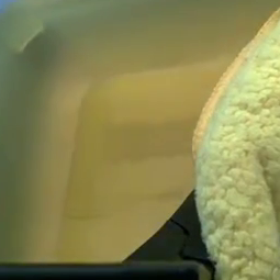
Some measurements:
Give me the range from the camera to pixel x=65, y=236.
19.7 centimetres

Is pixel x=215, y=227 out past 10 centimetres from the camera? Write 1 for yes and 0 for no.
0

Pixel x=190, y=140 vs pixel x=25, y=188, which is nearer the lens?
Pixel x=190, y=140

Which object, pixel x=54, y=177 or pixel x=241, y=269, has more distance to the camera?
Pixel x=54, y=177

How far does pixel x=241, y=269 sit from pixel x=25, y=188?
17.9 centimetres

dist pixel x=215, y=227 to pixel x=187, y=22?
16.2 centimetres

Estimate depth: pixel x=187, y=22.
20.2 centimetres

